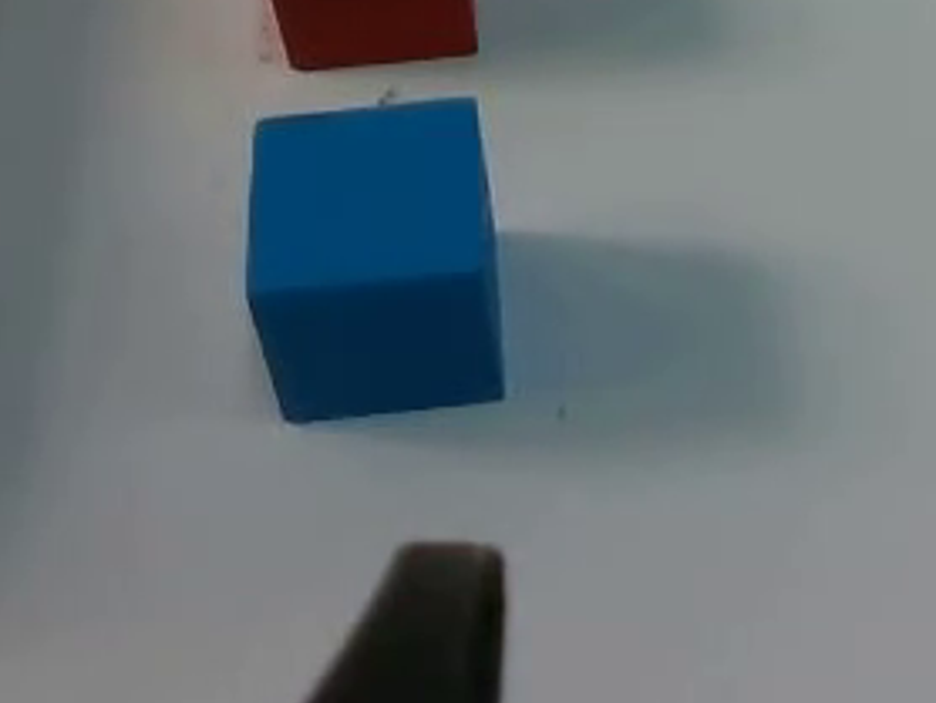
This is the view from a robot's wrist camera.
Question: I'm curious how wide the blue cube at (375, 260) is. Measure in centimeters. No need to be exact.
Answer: Approx. 5 cm

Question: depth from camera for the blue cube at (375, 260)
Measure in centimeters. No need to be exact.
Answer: Approx. 41 cm

